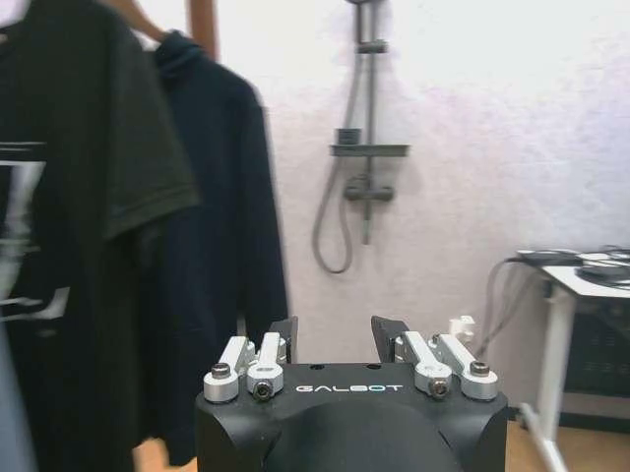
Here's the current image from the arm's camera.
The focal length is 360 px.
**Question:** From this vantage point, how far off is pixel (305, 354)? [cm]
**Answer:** 165.3 cm

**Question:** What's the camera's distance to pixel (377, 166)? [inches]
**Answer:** 55.6 in

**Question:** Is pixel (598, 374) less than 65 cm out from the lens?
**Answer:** no

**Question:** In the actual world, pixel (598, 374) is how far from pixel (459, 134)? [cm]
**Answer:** 98.5 cm

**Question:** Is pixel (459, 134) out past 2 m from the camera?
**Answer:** no

